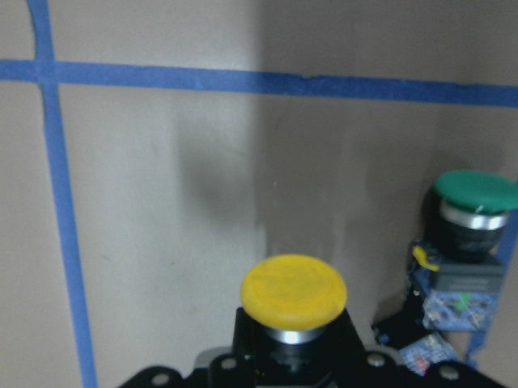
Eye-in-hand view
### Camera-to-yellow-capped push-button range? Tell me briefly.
It's roughly 134 mm from the lens.

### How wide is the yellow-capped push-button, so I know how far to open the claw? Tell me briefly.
About 38 mm.

